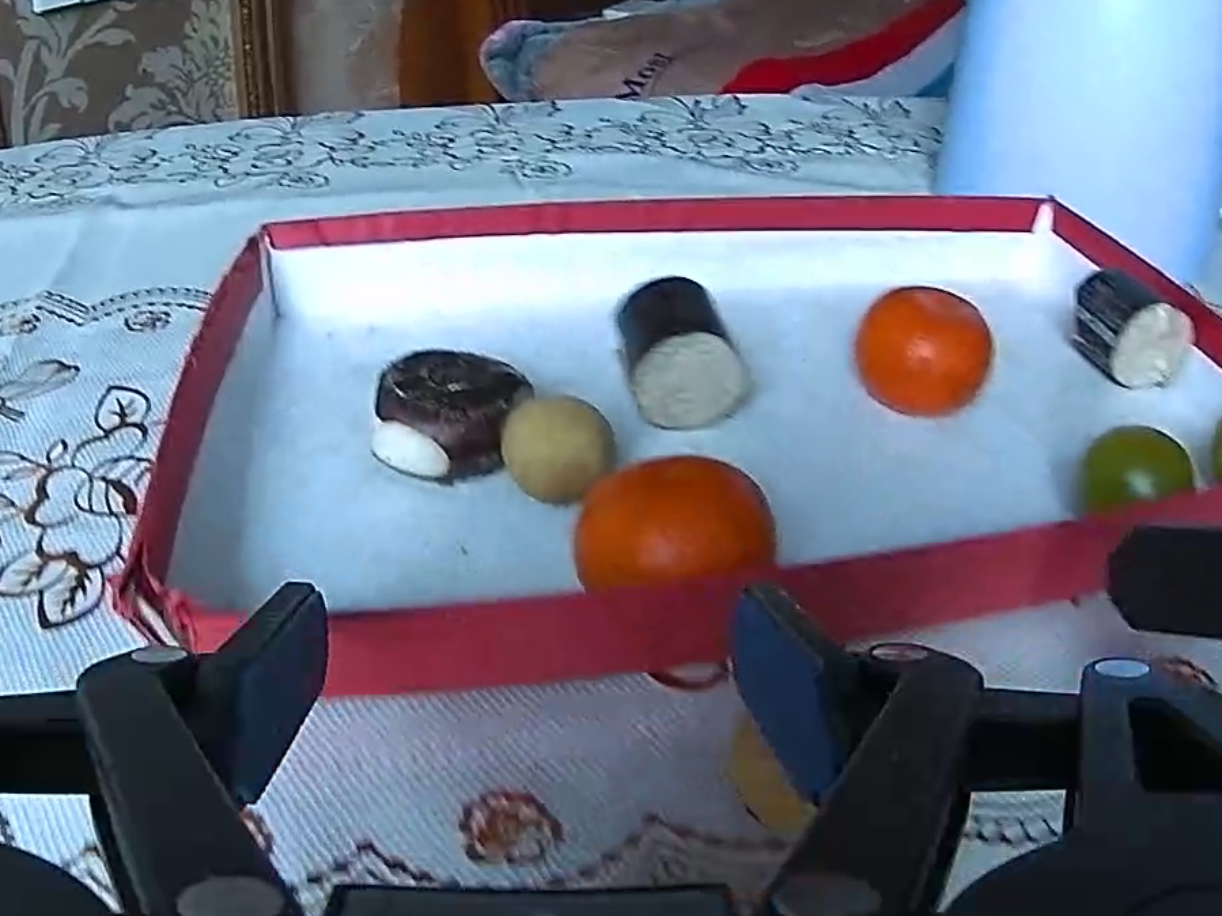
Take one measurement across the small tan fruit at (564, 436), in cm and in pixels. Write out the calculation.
Physical size: about 2.7 cm
Edge pixels: (516, 485), (593, 408)
Apparent size = sqrt((593 - 516)^2 + (485 - 408)^2) = 109 px
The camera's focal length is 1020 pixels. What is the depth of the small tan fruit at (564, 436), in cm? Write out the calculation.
Depth = focal length * physical size / apparent size = 1020 * 2.7 / 109 = 25.3 cm
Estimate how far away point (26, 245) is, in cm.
42.3
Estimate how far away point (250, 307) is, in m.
0.318
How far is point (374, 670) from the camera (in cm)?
19.1
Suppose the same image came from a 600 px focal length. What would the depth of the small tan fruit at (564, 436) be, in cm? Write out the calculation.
Depth = focal length * physical size / apparent size = 600 * 2.7 / 109 = 14.9 cm
